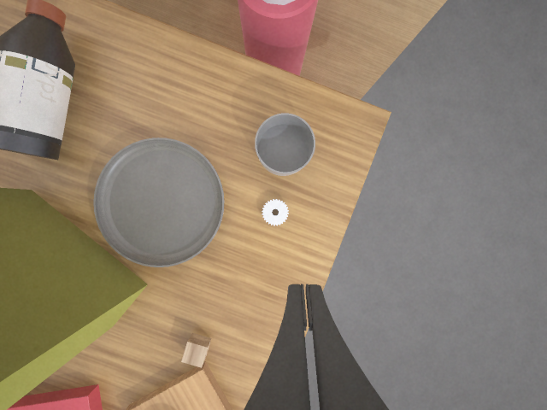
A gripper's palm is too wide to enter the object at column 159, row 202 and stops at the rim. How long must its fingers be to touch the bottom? 1 cm
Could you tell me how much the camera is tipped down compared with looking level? 89 deg
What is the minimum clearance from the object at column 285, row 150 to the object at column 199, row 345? 19 cm
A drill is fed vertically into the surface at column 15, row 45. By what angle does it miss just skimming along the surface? 85 deg
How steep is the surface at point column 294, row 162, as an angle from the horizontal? 0 deg
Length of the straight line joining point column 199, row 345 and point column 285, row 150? 21 cm
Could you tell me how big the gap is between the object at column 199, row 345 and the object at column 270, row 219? 14 cm
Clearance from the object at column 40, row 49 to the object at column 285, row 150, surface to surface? 19 cm
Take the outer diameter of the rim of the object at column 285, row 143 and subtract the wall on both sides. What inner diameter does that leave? 5 cm
